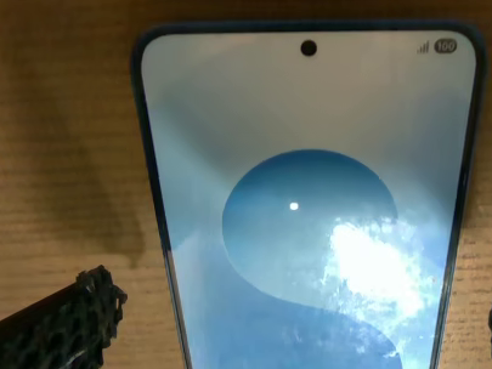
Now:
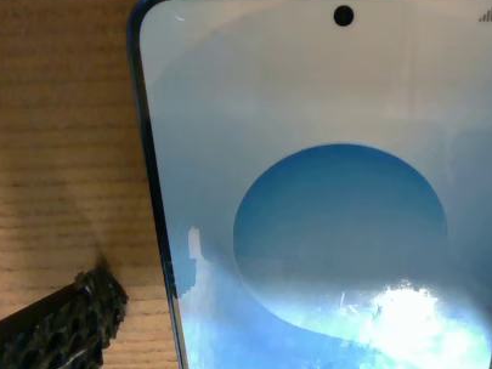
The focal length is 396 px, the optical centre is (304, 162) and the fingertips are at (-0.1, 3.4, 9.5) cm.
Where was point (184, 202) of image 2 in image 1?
[180, 198]
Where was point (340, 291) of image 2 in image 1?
[312, 269]
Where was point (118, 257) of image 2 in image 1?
[124, 245]
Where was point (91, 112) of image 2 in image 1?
[100, 123]
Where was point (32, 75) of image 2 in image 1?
[48, 94]
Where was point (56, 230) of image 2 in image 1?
[69, 223]
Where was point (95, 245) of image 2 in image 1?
[104, 235]
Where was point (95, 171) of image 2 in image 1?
[103, 173]
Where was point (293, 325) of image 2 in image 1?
[274, 297]
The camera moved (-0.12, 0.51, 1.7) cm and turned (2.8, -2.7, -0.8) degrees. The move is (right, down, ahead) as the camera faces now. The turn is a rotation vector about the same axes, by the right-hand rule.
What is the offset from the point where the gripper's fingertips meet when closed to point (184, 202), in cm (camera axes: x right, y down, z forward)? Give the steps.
In image 1: (180, 198)
Lens distortion: small
With the camera's turn undone = (180, 198) rotated by (-2.8, 2.7, 0.8) degrees = (199, 215)
Disparity in x = 199 - 184 = 15 px
Pixels from centre = 199 - 304 = -105 px
Depth = (focal length · move right - pixels from centre · move ahead) / disparity = (396 · (-0.12) - (-105) · 1.7) / 15 = (-47.52 - (-178.5)) / 15 = 130.98 / 15 = 8.7 cm
Right of the camera = (x - centre x) · depth / focal length = (184 - 304) · 8.7 / 396 = -2.6 cm
Down from the camera = (y - centre y) · depth / focal length = (202 - 162) · 8.7 / 396 = 0.9 cm
From the fingertips = (right, down, depth) - fingertips = (-2.6, 0.9, 8.7) - (-0.1, 3.4, 9.5) = (-2.5, -2.5, -0.8) cm
Is that point where the fingertips would close? no
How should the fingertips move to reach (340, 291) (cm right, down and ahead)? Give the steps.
In image 1: (312, 269)
Lens distortion: small, but the shift is too small to rely on once the turn is undone
Depth by eye ≈ 8.4 cm
Right of the camera = (x - centre x) · depth / focal length = (340 - 304) · 8.4 / 396 = 0.8 cm
Down from the camera = (y - centre y) · depth / focal length = (291 - 162) · 8.4 / 396 = 2.7 cm
From the fingertips = (right, down, depth) - fingertips = (0.8, 2.7, 8.4) - (-0.1, 3.4, 9.5) = (0.9, -0.7, -1.1) cm
Is that point where the fingertips would close? maybe
